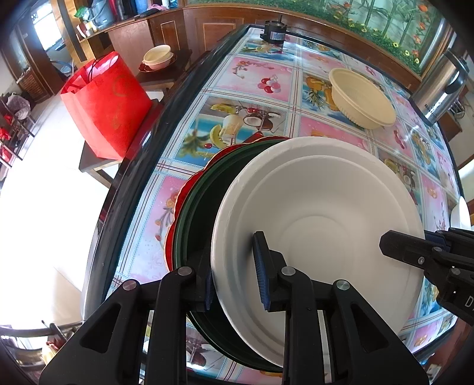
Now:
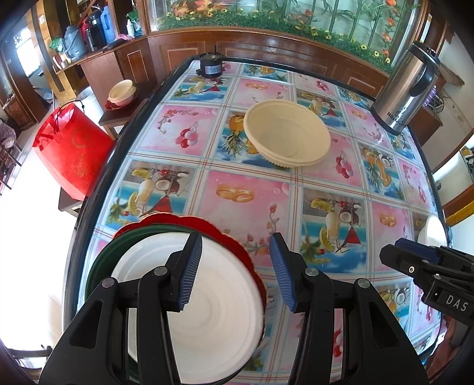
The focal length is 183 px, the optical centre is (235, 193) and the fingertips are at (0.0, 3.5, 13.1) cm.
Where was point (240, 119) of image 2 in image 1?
[314, 81]
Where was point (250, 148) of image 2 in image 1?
[330, 106]
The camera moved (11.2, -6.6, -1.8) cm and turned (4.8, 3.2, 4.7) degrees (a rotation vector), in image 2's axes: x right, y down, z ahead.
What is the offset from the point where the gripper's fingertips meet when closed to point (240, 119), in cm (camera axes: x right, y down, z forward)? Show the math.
Same point in image 1: (314, 81)
Lens distortion: too large to triangulate
Depth ≈ 32.7 cm
Right of the camera ≈ 1.0 cm
Down from the camera ≈ -14.1 cm
From the fingertips = (right, down, depth) - fingertips = (1.0, -14.1, 32.7) - (0.0, 3.5, 13.1) = (1.0, -17.6, 19.6) cm
If I closed now, would that point be between the fingertips? no
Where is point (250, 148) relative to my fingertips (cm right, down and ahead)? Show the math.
Same point in image 1: (330, 106)
Lens distortion: too large to triangulate
Depth ≈ 29.6 cm
Right of the camera = (x - centre x) * depth / focal length = (250 - 235) * 29.6 / 183 = 2.4 cm
Down from the camera = (y - centre y) * depth / focal length = (148 - 193) * 29.6 / 183 = -7.3 cm
From the fingertips = (right, down, depth) - fingertips = (2.4, -7.3, 29.6) - (0.0, 3.5, 13.1) = (2.4, -10.8, 16.5) cm
If I closed now, would that point be between the fingertips? no
